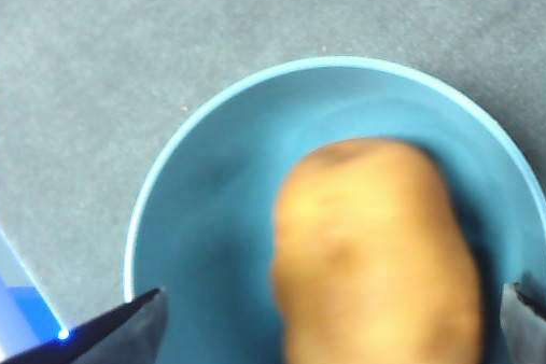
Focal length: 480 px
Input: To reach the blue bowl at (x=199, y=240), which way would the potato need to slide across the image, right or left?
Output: left
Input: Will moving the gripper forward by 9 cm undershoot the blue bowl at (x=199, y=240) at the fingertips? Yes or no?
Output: No.
